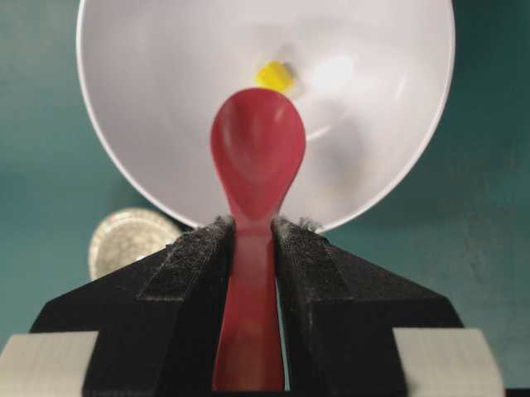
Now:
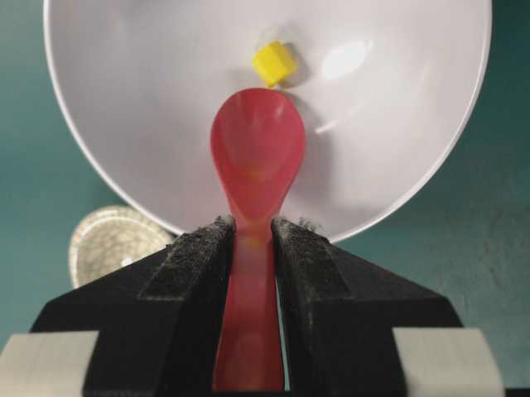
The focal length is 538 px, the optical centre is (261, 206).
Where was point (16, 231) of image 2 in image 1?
[39, 236]
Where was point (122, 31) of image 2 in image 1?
[143, 51]
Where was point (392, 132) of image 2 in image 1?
[376, 137]
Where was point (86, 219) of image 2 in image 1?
[106, 220]
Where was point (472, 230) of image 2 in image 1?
[453, 228]
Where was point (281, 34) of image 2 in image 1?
[281, 54]
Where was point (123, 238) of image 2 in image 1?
[138, 240]
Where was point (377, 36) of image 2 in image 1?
[363, 56]
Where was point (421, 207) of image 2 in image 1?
[408, 208]
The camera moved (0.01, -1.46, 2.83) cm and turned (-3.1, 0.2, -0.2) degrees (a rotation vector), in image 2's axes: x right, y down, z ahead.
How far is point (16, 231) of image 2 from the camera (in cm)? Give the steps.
In image 1: (39, 236)
Lens distortion: small
Without the rotation = (39, 236) rotated by (3.1, -0.2, 0.2) degrees = (37, 206)
Disparity in y = 206 − 231 = -25 px
Pixels from centre = 206 − 206 = 0 px
Depth = (focal length × move down − pixels from centre × move ahead) / disparity = (538 × (-1.46) − 0 × 2.83) / (-25) = (-785.48 − 0) / (-25) = -785.48 / (-25) = 31.4 cm
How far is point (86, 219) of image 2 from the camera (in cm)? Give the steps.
In image 1: (106, 220)
Lens distortion: small
Without the rotation = (106, 220) rotated by (3.1, -0.2, 0.2) degrees = (104, 190)
Disparity in y = 190 − 219 = -29 px
Pixels from centre = 190 − 206 = -16 px
Depth = (focal length × move down − pixels from centre × move ahead) / disparity = (538 × (-1.46) − (-16) × 2.83) / (-29) = (-785.48 − (-45.28)) / (-29) = -740.2 / (-29) = 25.5 cm
